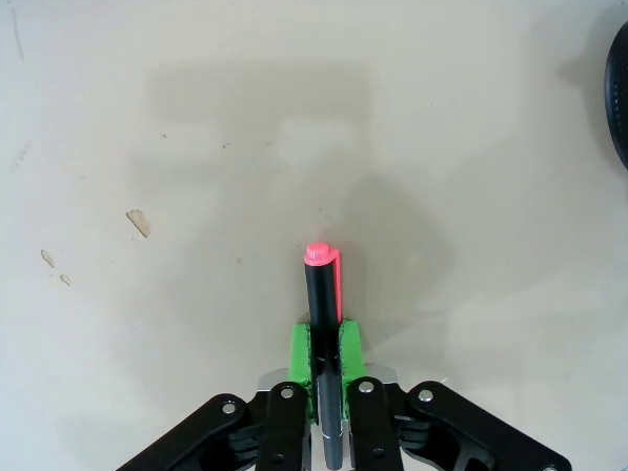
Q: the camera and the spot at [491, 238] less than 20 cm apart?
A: Yep.
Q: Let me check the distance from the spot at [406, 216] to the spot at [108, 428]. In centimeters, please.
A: approx 20.9 cm
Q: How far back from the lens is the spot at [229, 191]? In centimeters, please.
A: That's 13.7 cm.
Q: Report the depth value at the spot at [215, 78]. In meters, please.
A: Close to 0.123 m.
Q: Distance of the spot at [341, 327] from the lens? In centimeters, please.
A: About 14.3 cm.
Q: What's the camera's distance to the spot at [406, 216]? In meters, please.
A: Estimated at 0.139 m.
